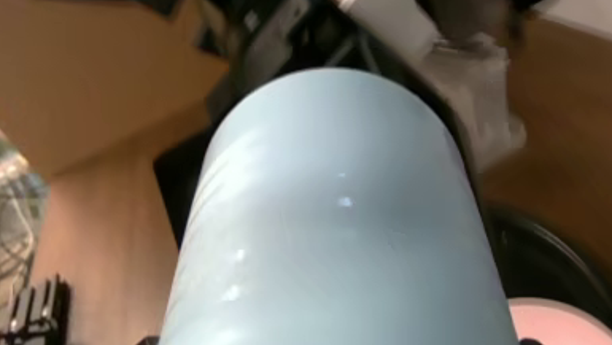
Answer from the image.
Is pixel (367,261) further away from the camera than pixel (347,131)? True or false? false
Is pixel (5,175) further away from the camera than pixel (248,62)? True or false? true
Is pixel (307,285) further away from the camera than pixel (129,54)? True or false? false
